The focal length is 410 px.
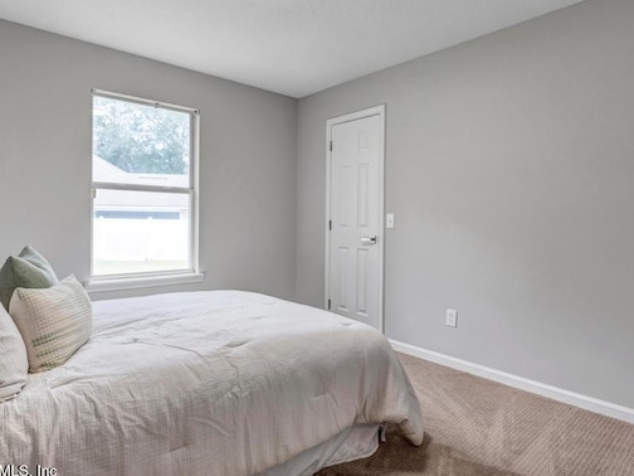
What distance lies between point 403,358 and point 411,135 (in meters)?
1.85

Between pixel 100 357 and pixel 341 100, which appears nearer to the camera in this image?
pixel 100 357

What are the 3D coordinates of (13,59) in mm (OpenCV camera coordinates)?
(-2107, -1237, 2799)

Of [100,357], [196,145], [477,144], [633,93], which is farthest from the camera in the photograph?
[196,145]

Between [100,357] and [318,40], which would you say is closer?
[100,357]

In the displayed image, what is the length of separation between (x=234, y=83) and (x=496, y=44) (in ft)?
7.75

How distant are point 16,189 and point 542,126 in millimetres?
3604

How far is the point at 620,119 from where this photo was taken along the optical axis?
2.32 metres

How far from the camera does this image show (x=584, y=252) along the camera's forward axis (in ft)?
8.16

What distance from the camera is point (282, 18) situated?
8.79ft

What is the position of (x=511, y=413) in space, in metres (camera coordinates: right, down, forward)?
(1.14, 1.02, 2.41)

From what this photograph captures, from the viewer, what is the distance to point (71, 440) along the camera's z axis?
3.81 feet

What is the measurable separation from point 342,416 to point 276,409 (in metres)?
0.36

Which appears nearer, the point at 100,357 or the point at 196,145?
the point at 100,357

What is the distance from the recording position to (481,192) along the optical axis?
298 centimetres

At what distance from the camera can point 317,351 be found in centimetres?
174

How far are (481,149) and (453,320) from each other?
4.29 ft

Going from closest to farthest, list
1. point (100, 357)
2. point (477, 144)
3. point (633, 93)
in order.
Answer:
1. point (100, 357)
2. point (633, 93)
3. point (477, 144)

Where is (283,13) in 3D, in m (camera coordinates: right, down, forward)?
(-0.22, -1.46, 2.61)

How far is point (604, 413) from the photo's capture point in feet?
7.90

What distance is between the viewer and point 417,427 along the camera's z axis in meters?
1.96

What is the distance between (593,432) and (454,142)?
80.4 inches

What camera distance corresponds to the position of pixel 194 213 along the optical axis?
377cm
